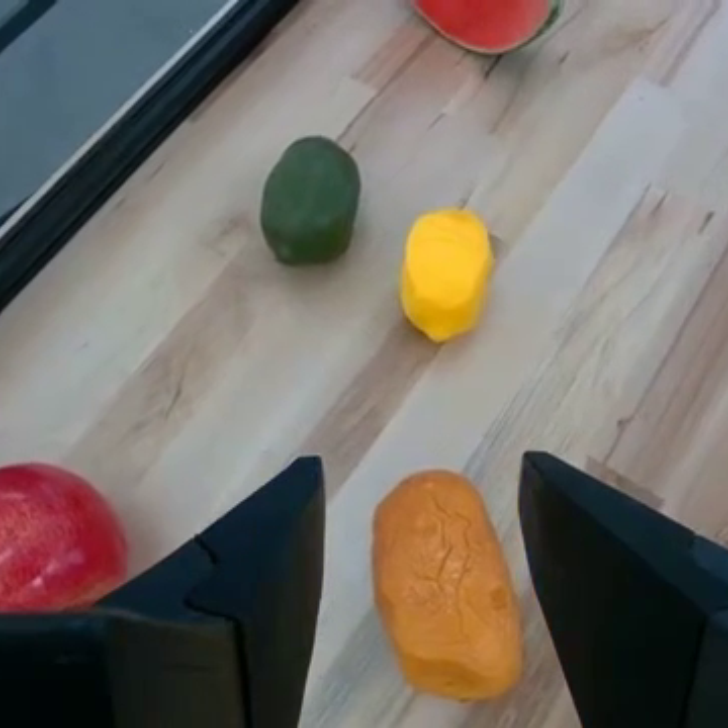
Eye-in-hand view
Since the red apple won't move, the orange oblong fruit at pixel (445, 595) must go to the left in the image to meet it.
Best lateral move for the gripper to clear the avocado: right.
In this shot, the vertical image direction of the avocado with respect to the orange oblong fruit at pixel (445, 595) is up.
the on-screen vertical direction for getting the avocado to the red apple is down
